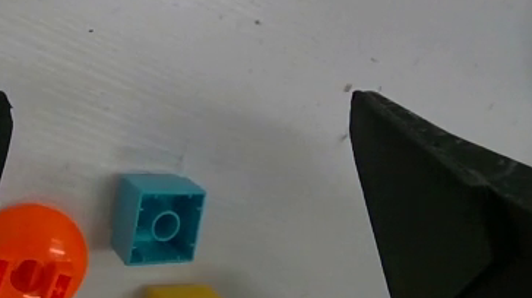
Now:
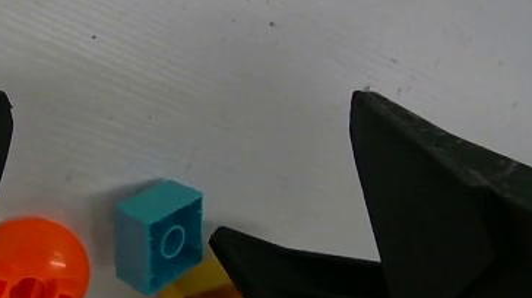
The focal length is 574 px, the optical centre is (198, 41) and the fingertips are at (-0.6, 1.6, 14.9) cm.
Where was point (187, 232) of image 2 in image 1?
[183, 224]
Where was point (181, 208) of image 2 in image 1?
[176, 194]
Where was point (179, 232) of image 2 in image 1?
[173, 219]
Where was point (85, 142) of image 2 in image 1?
[82, 131]
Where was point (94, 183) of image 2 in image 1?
[91, 171]
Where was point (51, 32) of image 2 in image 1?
[51, 25]
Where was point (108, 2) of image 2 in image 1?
out of view
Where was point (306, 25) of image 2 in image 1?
[289, 24]
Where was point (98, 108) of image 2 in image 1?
[94, 99]
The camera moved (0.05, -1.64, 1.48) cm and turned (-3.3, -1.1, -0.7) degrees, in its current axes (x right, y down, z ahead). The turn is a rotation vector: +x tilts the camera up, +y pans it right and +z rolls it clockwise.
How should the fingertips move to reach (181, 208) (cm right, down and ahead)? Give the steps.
In image 1: (176, 194)
Lens distortion: small
Without the rotation = (176, 194) rotated by (3.3, 1.1, 0.7) degrees = (186, 159)
Shift in y = 159 − 208 = -49 px
Pixels from centre = 159 − 41 = 118 px
Depth = (focal length × move down − pixels from centre × move ahead) / shift = (574 × (-1.64) − 118 × 1.48) / (-49) = (-941.36 − 174.64) / (-49) = -1116 / (-49) = 22.8 cm
Right of the camera = (x − centre x) × depth / focal length = (181 − 198) × 22.8 / 574 = -0.7 cm
Down from the camera = (y − centre y) × depth / focal length = (208 − 41) × 22.8 / 574 = 6.6 cm
From the fingertips = (right, down, depth) − fingertips = (-0.7, 6.6, 22.8) − (-0.6, 1.6, 14.9) = (-0.1, 5.0, 7.9) cm
Between the fingers? no
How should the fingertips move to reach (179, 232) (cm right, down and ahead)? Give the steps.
In image 1: (173, 219)
Lens distortion: small
Without the rotation = (173, 219) rotated by (3.3, 1.1, 0.7) degrees = (182, 183)
Shift in y = 183 − 232 = -49 px
Pixels from centre = 183 − 41 = 142 px
Depth = (focal length × move down − pixels from centre × move ahead) / shift = (574 × (-1.64) − 142 × 1.48) / (-49) = (-941.36 − 210.16) / (-49) = -1151.52 / (-49) = 23.5 cm
Right of the camera = (x − centre x) × depth / focal length = (179 − 198) × 23.5 / 574 = -0.8 cm
Down from the camera = (y − centre y) × depth / focal length = (232 − 41) × 23.5 / 574 = 7.8 cm
From the fingertips = (right, down, depth) − fingertips = (-0.8, 7.8, 23.5) − (-0.6, 1.6, 14.9) = (-0.2, 6.2, 8.6) cm
Between the fingers? no
